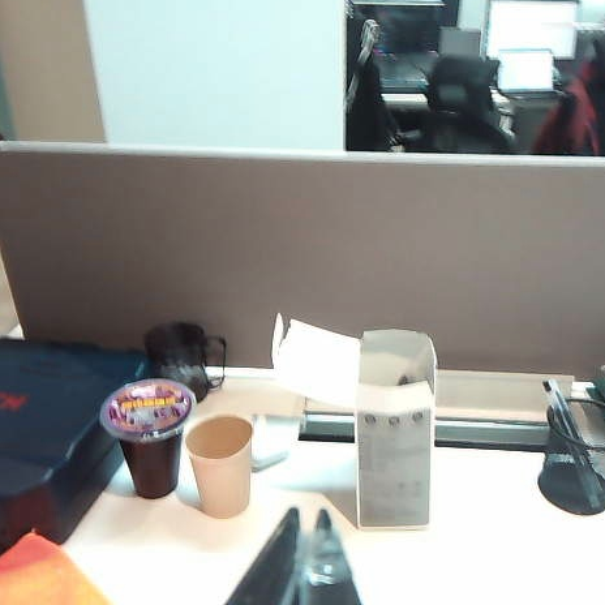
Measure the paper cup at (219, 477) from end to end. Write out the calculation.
True size ≈ 10.7 cm
Edges: (219, 416), (219, 516)
Size in the image = 516 − 416 = 100 px
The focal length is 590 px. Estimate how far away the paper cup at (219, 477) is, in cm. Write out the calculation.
Distance from the camera = focal length × true size ÷ size in the image = 590 × 10.7 ÷ 100 = 63.1 cm
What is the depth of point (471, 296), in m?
0.791
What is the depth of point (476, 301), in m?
0.795
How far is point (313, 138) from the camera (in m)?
2.036
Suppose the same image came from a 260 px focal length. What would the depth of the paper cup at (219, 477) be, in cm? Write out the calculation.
Distance from the camera = focal length × true size ÷ size in the image = 260 × 10.7 ÷ 100 = 27.8 cm
